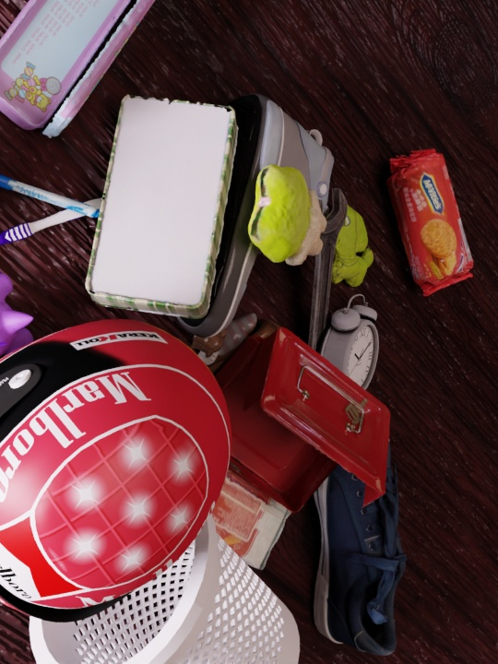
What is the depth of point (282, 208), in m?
0.804
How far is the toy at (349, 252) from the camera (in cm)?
98.3
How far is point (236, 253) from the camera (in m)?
0.844
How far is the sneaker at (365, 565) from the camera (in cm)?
93.1
